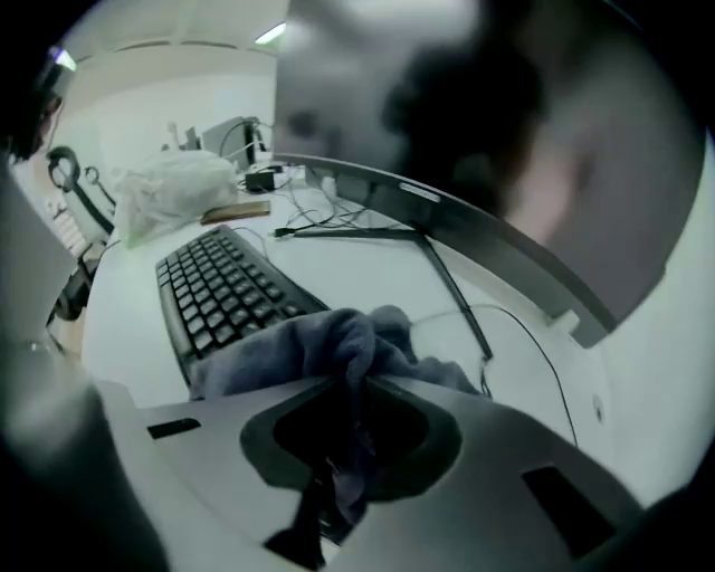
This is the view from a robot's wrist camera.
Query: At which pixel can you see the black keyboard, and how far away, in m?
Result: 225,291, 0.148 m
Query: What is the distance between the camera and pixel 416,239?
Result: 0.276 m.
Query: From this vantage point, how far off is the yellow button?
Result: No yellow button in this image.
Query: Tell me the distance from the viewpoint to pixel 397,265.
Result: 0.248 m.
